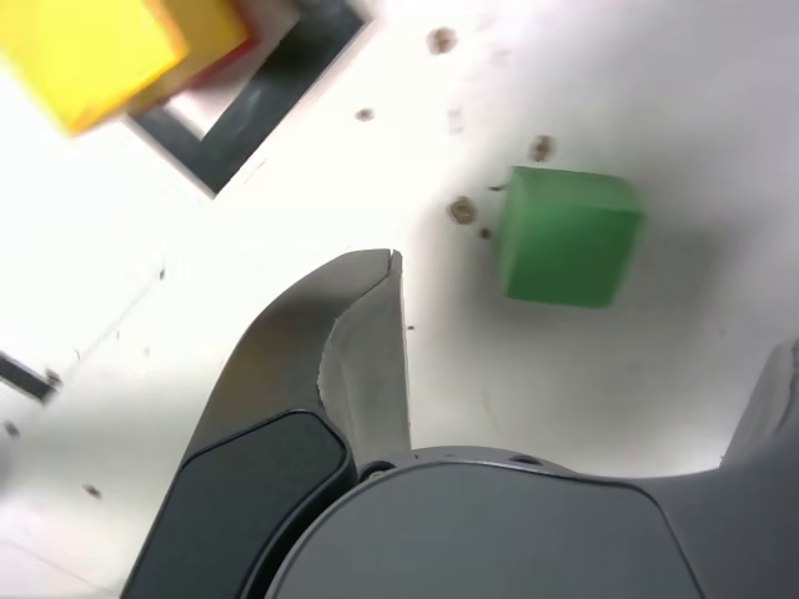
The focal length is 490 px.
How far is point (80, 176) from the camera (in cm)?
21.2
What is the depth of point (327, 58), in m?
0.180
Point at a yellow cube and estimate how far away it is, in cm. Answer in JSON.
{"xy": [100, 49], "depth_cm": 10.8}
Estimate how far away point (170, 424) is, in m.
0.292
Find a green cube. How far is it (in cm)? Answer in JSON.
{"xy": [567, 235], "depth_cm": 16.8}
